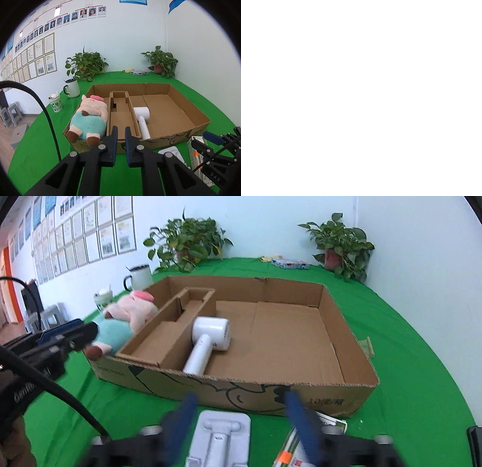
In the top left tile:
What's the distance to pixel (50, 68) from the camera position?
42.3 inches
Estimate how far from the lens pixel (174, 128) is.
11.3 inches
Relative to the camera, is the pink-and-teal plush pig @ (89, 117) farther off than the brown box @ (188, 105)?
no
Estimate the true distance between the brown box @ (188, 105) and the pink-and-teal plush pig @ (89, 117).
15.1 inches
Work out how far pixel (174, 128) is from pixel (111, 181).
10.4 inches
